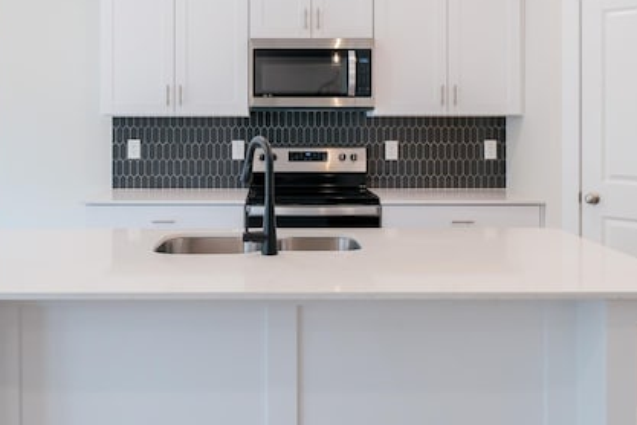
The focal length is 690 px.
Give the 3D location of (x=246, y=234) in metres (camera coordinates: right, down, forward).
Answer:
(-0.22, 0.07, 2.17)

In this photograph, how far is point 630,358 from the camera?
171 centimetres

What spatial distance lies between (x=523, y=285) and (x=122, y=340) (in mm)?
1032

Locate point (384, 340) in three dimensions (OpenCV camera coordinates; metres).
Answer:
(0.17, 0.34, 1.87)

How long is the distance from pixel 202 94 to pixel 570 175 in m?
2.02

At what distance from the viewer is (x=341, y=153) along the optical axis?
4.21 m

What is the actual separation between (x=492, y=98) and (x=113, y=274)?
2743mm

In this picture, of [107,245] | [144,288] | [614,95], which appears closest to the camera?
[144,288]

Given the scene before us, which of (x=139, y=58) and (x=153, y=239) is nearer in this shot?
(x=153, y=239)

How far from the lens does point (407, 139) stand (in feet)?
14.0

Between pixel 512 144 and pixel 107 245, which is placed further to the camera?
pixel 512 144

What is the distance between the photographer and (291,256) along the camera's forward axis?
81.9 inches

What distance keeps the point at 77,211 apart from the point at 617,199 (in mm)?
3041

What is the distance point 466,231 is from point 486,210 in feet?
3.99

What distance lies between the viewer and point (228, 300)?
1.70 meters

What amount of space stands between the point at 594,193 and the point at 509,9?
115cm

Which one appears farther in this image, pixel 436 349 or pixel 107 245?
pixel 107 245

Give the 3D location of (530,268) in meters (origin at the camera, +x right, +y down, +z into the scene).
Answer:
(0.57, 0.15, 1.87)

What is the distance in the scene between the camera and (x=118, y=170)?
13.8ft

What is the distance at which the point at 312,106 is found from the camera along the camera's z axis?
382 cm

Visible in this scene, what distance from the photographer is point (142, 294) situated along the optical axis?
1.60 m

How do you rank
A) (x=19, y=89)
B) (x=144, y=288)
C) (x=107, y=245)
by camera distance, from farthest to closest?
1. (x=19, y=89)
2. (x=107, y=245)
3. (x=144, y=288)

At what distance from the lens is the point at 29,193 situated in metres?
4.20
